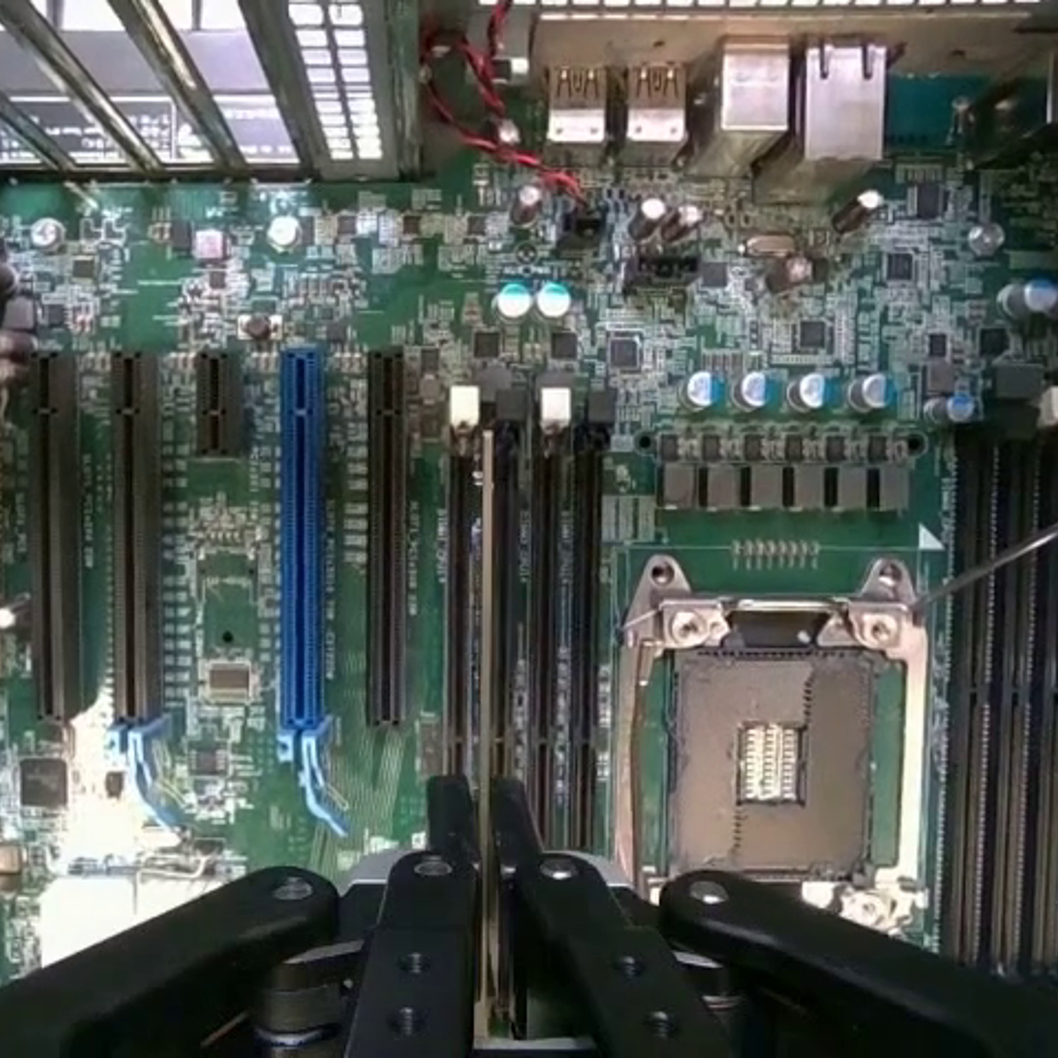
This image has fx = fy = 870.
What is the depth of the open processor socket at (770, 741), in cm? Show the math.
Physical size ≈ 7.7 cm
Endpoints: (616, 738), (924, 744)
Apparent size = √((924 − 616)² + (744 − 738)²) = 308 px
Distance = focal length × physical size ÷ apparent size = 870 × 7.7 ÷ 308 = 21.8 cm
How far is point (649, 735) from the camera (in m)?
0.21
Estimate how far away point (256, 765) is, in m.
0.22
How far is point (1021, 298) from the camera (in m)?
0.20
